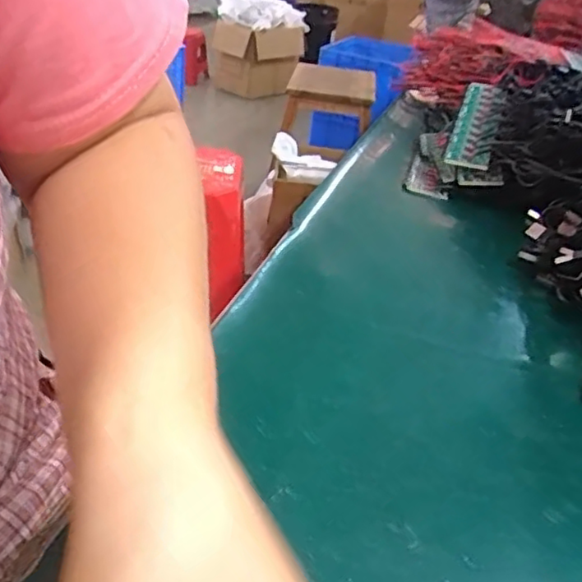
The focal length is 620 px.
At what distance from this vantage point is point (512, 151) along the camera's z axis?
1.798 ft

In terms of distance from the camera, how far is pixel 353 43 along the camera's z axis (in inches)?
103.01

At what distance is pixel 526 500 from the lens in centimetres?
28.5

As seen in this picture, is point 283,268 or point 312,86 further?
point 312,86

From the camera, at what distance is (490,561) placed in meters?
0.253

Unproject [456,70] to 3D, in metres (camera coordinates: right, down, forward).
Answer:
(0.202, -0.270, 0.789)

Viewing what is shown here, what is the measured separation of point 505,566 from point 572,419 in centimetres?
11.4

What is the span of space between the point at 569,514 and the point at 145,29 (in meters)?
0.281

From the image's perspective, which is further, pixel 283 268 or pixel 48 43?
pixel 283 268

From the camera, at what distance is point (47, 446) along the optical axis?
1.112 ft

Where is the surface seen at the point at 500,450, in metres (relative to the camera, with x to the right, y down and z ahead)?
(0.103, 0.080, 0.310)

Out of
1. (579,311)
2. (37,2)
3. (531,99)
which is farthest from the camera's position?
(531,99)

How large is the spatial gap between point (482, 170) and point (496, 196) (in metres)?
0.032

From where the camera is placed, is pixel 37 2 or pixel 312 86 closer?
pixel 37 2

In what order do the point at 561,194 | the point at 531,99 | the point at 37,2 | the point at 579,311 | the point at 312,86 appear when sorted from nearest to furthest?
the point at 37,2, the point at 579,311, the point at 561,194, the point at 531,99, the point at 312,86

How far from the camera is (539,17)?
1.226m

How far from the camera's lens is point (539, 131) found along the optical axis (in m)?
0.542

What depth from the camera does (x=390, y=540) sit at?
25.8 cm

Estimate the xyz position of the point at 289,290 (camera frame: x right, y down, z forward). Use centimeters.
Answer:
(-0.2, 0.1, 40.2)

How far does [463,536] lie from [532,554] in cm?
2.9

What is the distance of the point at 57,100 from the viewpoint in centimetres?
23.7

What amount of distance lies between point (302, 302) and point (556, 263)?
195 mm

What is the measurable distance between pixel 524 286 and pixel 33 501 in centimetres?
35.4
